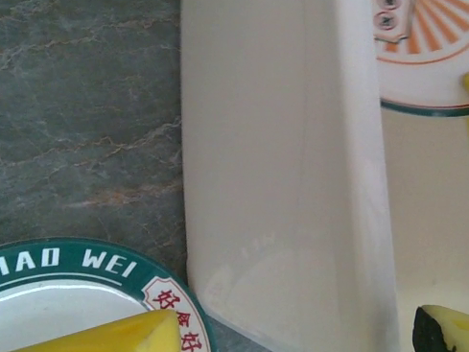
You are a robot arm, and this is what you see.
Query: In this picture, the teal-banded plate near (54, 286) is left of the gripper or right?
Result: Left
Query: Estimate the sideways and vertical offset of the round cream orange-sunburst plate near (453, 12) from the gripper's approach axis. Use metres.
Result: Right 0.084 metres, up 0.068 metres
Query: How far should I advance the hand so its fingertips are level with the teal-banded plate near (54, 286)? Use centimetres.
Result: 8.4 centimetres
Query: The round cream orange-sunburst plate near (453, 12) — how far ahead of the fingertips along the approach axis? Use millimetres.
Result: 157 millimetres
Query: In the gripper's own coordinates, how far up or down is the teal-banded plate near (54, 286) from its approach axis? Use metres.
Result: Down 0.062 metres
